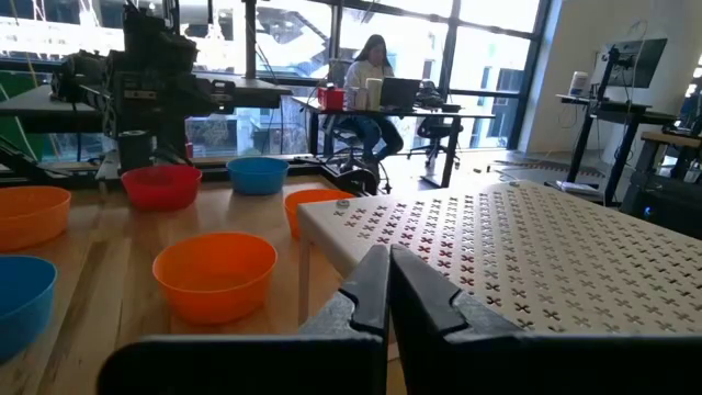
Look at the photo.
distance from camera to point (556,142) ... 523.7 centimetres.
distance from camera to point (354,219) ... 22.4 centimetres.
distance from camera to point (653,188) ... 243.6 centimetres.
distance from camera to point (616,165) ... 308.6 centimetres.
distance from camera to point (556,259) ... 19.3 centimetres.
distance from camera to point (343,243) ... 19.4 centimetres.
